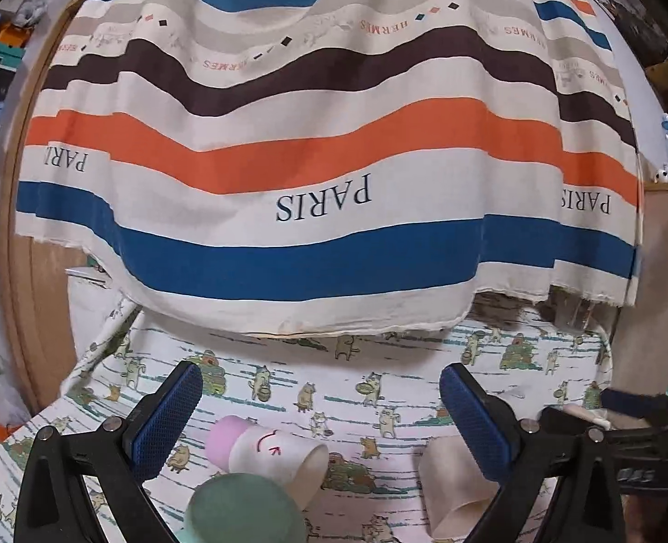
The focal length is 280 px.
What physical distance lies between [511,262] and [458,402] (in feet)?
1.035

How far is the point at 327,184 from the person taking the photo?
1.066 ft

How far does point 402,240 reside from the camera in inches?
10.51

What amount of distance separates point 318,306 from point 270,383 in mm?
163

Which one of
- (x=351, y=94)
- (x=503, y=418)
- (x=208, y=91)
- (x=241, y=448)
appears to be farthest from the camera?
(x=208, y=91)

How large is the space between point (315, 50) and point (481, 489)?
51.6cm

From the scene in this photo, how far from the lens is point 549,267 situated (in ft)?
0.993

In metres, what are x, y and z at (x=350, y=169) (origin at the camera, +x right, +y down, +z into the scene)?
(0.019, -0.118, 0.311)

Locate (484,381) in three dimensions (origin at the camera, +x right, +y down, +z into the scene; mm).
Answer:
(246, 174, 384)

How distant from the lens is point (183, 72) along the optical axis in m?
0.305

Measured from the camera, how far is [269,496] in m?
0.137

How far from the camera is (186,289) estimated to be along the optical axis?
0.974ft

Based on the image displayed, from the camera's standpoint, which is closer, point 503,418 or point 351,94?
point 503,418

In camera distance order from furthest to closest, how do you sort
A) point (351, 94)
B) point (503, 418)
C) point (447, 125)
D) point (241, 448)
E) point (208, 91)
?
point (208, 91) > point (351, 94) > point (447, 125) > point (241, 448) > point (503, 418)

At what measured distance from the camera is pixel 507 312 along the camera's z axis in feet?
1.511

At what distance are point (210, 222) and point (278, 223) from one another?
8.7cm

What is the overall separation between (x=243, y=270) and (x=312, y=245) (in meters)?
0.085

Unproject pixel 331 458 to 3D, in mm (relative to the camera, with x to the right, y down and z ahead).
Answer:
(0, 222, 283)

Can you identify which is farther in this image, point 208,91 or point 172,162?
point 208,91

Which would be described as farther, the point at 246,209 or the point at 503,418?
the point at 246,209

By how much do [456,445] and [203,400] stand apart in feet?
1.108

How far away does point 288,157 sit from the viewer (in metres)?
0.328

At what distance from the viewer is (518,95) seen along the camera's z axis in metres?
0.282
